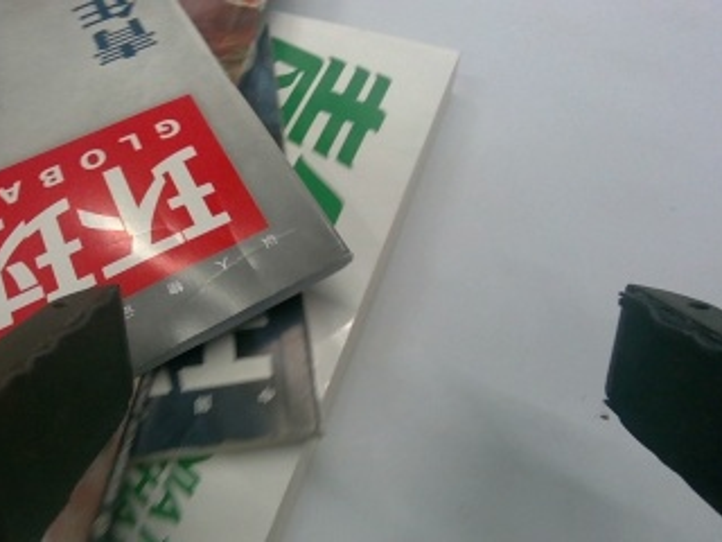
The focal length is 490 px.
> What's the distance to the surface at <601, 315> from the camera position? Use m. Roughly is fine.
0.14 m.
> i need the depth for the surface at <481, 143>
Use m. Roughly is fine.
0.17 m.
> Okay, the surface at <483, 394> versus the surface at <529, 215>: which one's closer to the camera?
The surface at <483, 394>.
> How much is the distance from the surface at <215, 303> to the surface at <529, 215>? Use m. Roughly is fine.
0.10 m.
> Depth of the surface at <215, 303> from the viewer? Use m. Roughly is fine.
0.10 m.
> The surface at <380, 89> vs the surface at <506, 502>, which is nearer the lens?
The surface at <506, 502>.
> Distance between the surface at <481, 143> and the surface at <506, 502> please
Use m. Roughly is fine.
0.11 m.
